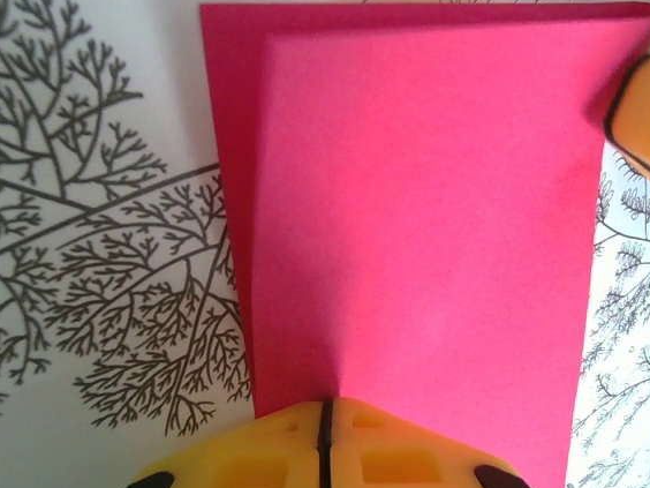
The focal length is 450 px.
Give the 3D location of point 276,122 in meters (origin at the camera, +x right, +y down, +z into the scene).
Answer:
(-0.007, -0.018, 0.065)

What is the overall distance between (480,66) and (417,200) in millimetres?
25

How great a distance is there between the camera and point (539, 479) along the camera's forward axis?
0.514 ft

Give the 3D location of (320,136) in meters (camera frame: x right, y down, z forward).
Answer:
(-0.001, -0.016, 0.069)

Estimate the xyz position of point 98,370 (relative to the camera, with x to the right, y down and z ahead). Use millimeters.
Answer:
(-33, 18, 63)

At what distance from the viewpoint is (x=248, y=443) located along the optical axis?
7.0 centimetres

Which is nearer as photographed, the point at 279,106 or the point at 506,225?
the point at 279,106

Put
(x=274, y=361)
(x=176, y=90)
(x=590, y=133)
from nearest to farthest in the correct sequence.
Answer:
1. (x=176, y=90)
2. (x=274, y=361)
3. (x=590, y=133)

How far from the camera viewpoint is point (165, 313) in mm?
66

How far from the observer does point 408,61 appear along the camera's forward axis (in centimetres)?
7.3

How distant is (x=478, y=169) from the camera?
0.089 meters

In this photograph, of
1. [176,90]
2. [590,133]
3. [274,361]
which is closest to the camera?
[176,90]

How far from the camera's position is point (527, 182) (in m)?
0.097

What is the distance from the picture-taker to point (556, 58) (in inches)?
3.45

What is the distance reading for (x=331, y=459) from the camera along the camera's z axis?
2.56 inches

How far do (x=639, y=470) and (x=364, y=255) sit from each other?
0.255 metres

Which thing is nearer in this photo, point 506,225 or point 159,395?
point 159,395

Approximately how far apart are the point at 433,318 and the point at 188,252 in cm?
5.7

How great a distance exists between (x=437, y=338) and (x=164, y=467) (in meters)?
0.062

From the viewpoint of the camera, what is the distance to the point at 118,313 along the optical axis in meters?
0.062

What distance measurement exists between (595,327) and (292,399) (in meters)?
0.116

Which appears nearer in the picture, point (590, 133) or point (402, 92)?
point (402, 92)

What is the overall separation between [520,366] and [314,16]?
0.344 ft
